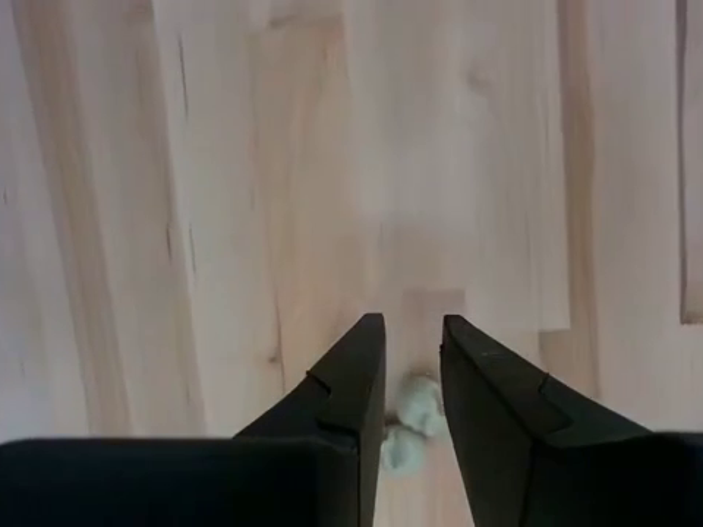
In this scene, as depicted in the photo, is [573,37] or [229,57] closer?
[573,37]

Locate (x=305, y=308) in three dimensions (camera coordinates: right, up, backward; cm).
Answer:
(-2.1, -2.1, -22.6)

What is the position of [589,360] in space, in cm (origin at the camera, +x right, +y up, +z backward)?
(10.2, -4.2, -19.9)

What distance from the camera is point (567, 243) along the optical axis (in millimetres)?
195

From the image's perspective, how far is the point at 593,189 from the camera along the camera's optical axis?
0.19 meters

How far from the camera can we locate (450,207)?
0.670 ft

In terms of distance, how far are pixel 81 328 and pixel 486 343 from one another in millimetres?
237

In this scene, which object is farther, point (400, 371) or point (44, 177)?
point (44, 177)

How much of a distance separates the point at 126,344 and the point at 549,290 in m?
0.21

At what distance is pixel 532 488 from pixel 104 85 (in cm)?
25.3

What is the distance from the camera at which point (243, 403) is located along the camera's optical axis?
0.24m

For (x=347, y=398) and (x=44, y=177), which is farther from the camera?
(x=44, y=177)

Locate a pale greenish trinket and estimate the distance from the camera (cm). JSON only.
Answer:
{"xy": [415, 410], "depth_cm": 20.4}

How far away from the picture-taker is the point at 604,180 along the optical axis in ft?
0.62

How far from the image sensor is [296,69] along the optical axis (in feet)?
0.70

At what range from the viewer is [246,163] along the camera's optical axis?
22.3 cm

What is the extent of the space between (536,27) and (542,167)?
0.184ft

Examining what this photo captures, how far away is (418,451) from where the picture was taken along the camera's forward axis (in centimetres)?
20.8
